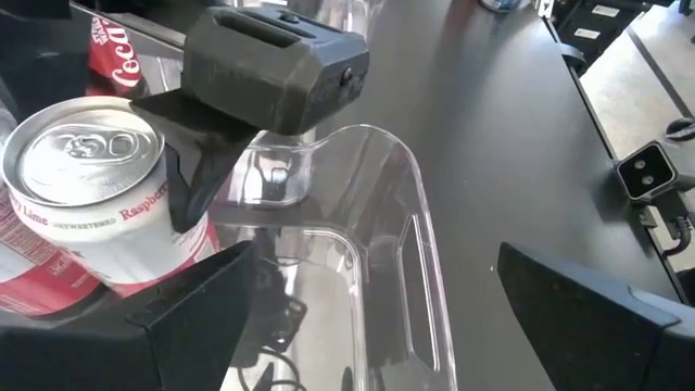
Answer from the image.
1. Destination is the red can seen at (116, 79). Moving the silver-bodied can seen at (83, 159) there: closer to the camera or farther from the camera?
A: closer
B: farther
B: farther
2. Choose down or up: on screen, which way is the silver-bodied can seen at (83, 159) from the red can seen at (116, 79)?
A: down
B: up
A: down
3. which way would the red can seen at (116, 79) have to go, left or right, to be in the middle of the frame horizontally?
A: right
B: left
A: right
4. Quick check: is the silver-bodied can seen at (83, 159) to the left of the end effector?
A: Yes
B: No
A: Yes
